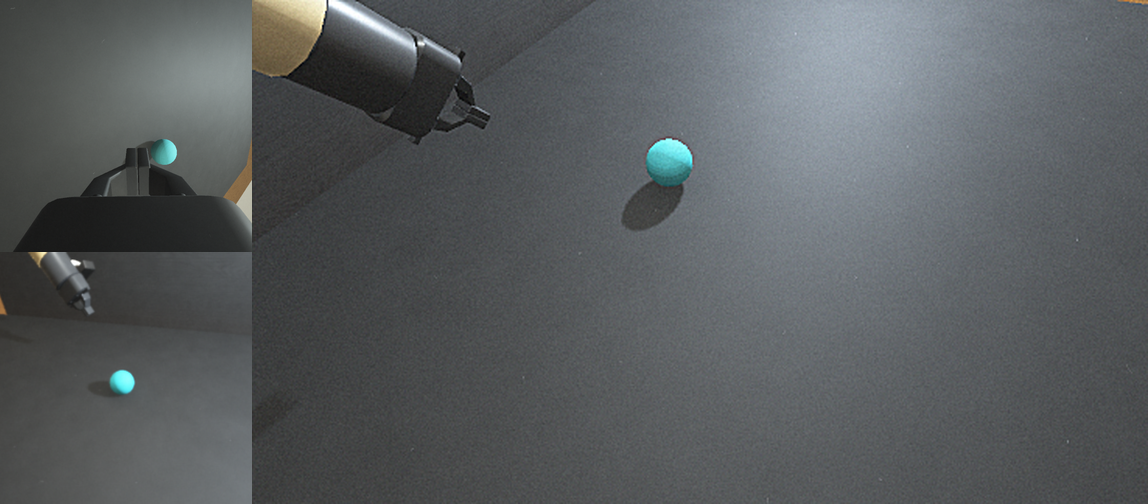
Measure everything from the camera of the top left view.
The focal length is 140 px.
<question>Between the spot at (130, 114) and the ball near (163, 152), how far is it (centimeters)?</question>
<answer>~10.3 cm</answer>
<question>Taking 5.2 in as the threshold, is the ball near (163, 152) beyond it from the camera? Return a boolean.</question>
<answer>true</answer>
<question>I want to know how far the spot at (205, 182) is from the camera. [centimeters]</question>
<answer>~57.8 cm</answer>
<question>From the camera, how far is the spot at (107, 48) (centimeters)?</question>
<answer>~21.5 cm</answer>
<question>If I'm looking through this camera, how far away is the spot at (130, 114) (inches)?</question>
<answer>~10.6 in</answer>
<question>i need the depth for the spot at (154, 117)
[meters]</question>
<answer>~0.308 m</answer>
